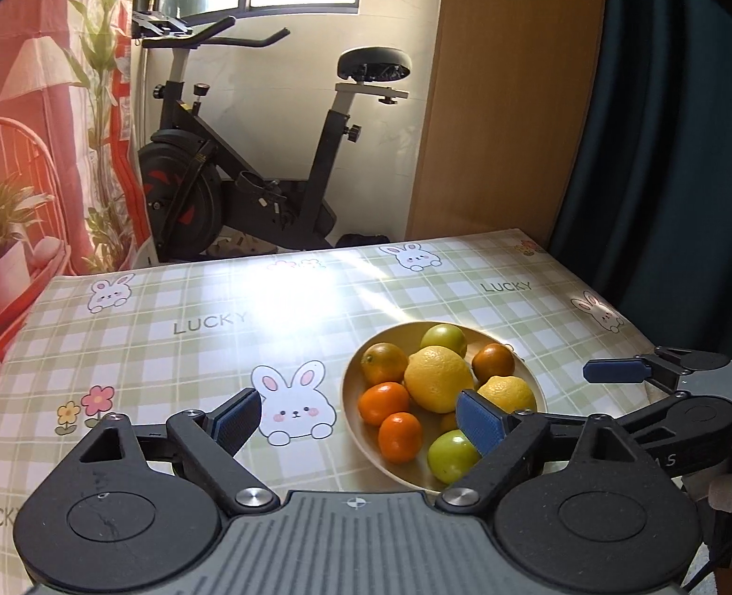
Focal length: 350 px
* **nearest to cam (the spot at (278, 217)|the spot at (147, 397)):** the spot at (147, 397)
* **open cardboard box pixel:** not in view
